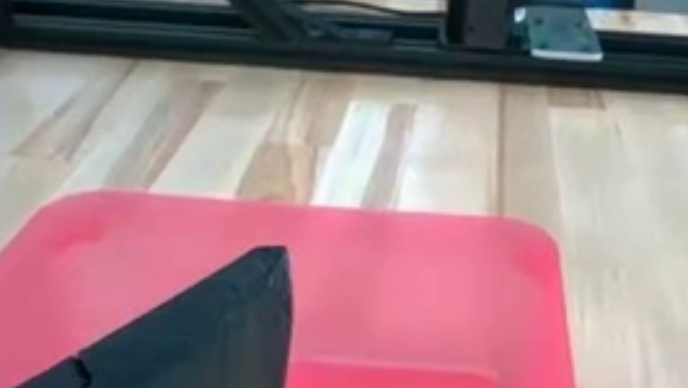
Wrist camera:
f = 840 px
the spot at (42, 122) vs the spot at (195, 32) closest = the spot at (42, 122)
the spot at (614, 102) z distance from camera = 55.6 cm
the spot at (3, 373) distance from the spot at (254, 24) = 34.0 cm
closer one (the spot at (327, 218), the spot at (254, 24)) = the spot at (327, 218)
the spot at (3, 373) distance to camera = 31.7 cm
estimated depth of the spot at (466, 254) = 31.7 cm
